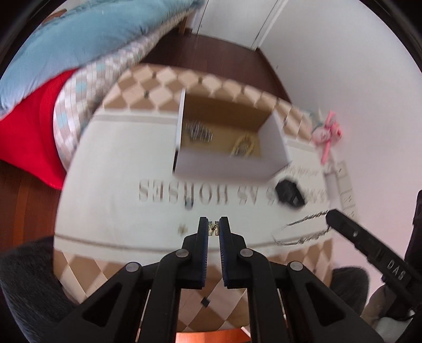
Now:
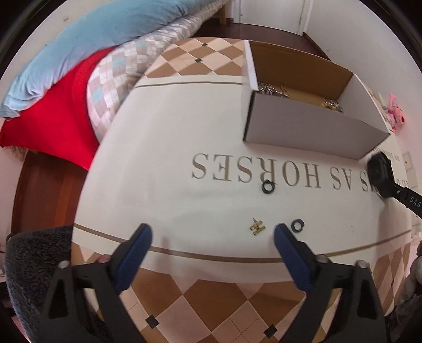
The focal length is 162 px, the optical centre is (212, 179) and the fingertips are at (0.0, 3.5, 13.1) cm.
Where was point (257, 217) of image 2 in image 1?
[182, 224]
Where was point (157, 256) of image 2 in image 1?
[121, 253]
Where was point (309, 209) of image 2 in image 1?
[218, 219]
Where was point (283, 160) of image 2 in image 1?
[201, 182]
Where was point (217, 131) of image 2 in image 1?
[155, 163]
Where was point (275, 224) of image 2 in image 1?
[195, 230]
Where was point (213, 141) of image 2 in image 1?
[153, 170]
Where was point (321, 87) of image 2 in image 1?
[243, 124]
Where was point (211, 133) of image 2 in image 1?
[151, 164]
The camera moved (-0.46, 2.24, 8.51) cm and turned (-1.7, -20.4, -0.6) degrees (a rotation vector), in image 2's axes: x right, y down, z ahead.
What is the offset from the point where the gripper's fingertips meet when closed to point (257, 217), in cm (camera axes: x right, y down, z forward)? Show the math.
Match in image 1: (182, 224)
Lens distortion: too large to triangulate
Depth by eye: about 14.5 cm
Right of the camera: about 4.2 cm
Down from the camera: about 3.5 cm
From the fingertips = (right, down, depth) - fingertips = (4.2, 3.5, 14.5) - (0.0, 3.5, 13.1) = (4.2, 0.0, 1.4) cm
Between the fingers? maybe
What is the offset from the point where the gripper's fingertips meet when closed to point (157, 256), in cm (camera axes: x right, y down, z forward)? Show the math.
Match in image 1: (121, 253)
Lens distortion: too large to triangulate
Depth by eye: about 13.6 cm
Right of the camera: about -5.2 cm
Down from the camera: about 7.3 cm
From the fingertips = (right, down, depth) - fingertips = (-5.2, 7.3, 13.6) - (0.0, 3.5, 13.1) = (-5.2, 3.8, 0.5) cm
Between the fingers? no
